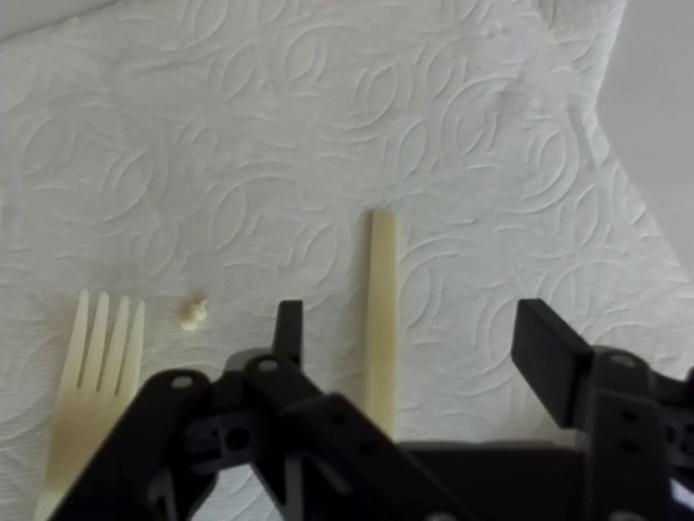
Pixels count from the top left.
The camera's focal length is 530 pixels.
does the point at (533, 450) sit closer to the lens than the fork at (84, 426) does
Yes.

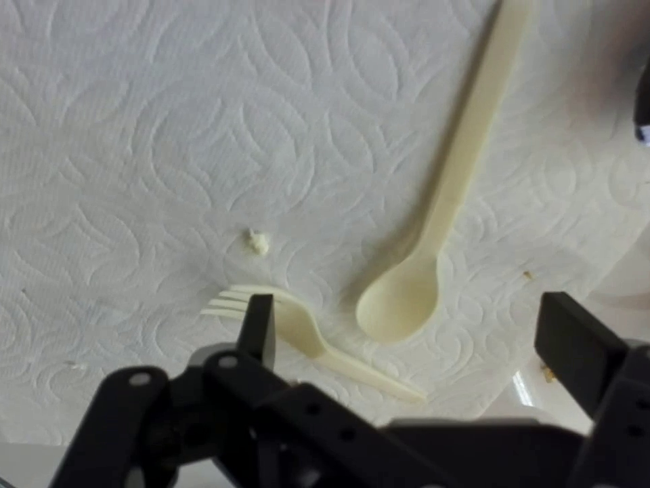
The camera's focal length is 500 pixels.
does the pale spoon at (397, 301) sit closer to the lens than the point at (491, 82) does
No.

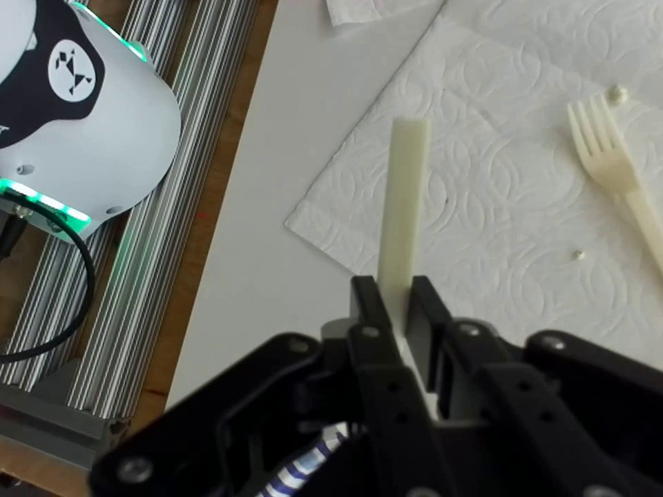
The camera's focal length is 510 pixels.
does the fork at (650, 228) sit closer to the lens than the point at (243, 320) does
Yes.

